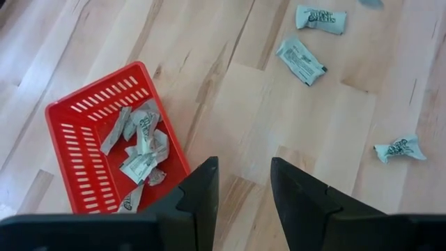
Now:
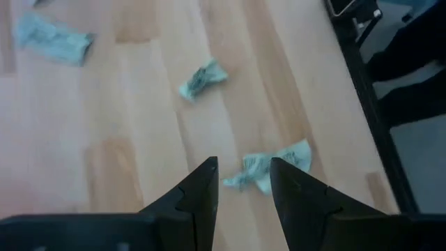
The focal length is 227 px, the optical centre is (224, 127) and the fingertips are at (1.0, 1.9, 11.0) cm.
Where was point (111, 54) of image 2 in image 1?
[333, 89]
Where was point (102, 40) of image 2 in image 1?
[331, 75]
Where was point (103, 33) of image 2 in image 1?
[334, 70]
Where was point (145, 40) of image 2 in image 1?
[365, 91]
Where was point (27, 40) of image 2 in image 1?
[284, 52]
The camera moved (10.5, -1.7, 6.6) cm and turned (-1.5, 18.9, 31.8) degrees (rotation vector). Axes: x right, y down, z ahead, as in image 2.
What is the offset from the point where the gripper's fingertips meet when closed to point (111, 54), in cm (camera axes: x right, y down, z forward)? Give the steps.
In image 1: (333, 89)
Lens distortion: small
Corrected for the turn = (333, 89) rotated by (1.5, -18.9, -31.8) degrees = (220, 57)
Shift in x = 220 - 111 = 109 px
Pixels from centre = 220 - 224 = -4 px
Depth = (focal length * move right - pixels from centre * move ahead) / shift = (227 * 10.5 - (-4) * 6.6) / 109 = (2383.5 - (-26.4)) / 109 = 2409.9 / 109 = 22.1 cm
Right of the camera: about -11.2 cm
Down from the camera: about -7.2 cm
Offset = (right, down, depth) - fingertips = (-11.2, -7.2, 22.1) - (1.0, 1.9, 11.0) = (-12.2, -9.1, 11.1) cm
Would closing now pinch that exact spot? no
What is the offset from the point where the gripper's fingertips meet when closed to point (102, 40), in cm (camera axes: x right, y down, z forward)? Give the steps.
In image 1: (331, 75)
Lens distortion: small
Corrected for the turn = (331, 75) rotated by (1.5, -18.9, -31.8) degrees = (212, 47)
Shift in x = 212 - 102 = 110 px
Pixels from centre = 212 - 224 = -12 px
Depth = (focal length * move right - pixels from centre * move ahead) / shift = (227 * 10.5 - (-12) * 6.6) / 110 = (2383.5 - (-79.2)) / 110 = 2462.7 / 110 = 22.4 cm
Right of the camera: about -12.3 cm
Down from the camera: about -8.7 cm
Offset = (right, down, depth) - fingertips = (-12.3, -8.7, 22.4) - (1.0, 1.9, 11.0) = (-13.3, -10.6, 11.4) cm
Would closing now pinch that exact spot? no
